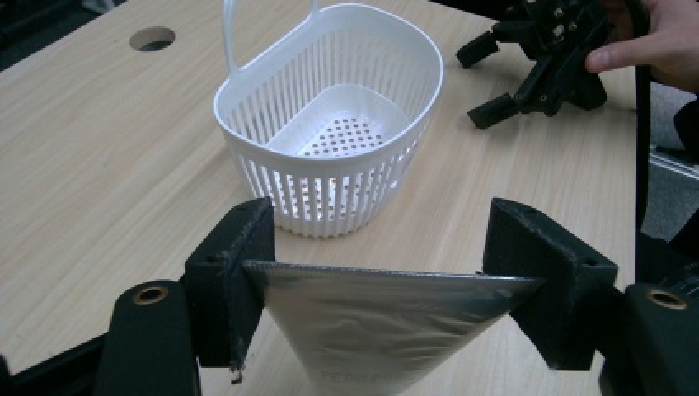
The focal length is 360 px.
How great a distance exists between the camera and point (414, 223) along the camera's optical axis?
0.930ft

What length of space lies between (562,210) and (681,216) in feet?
3.680

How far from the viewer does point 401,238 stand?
0.906 ft

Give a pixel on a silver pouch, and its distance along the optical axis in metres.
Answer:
(371, 329), 0.075 metres

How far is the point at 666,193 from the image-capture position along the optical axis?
111.4 centimetres

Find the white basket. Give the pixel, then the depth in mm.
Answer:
(248, 124), 245 mm

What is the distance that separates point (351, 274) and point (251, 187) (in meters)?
0.185

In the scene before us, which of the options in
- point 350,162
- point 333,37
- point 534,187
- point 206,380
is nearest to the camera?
point 350,162

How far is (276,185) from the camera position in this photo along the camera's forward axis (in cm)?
21.5

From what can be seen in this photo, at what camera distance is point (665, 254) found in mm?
356

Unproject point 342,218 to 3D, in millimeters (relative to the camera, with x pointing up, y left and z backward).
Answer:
(-14, 5, -247)

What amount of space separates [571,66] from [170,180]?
34.2 cm

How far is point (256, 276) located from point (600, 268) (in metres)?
0.065

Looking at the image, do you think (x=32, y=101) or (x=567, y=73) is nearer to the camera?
(x=567, y=73)

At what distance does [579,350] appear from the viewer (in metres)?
0.069

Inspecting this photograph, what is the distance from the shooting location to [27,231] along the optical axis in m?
0.262

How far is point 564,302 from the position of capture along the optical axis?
67 mm

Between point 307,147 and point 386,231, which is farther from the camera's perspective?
point 307,147

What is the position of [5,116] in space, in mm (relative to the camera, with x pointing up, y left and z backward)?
(75, 314, -325)
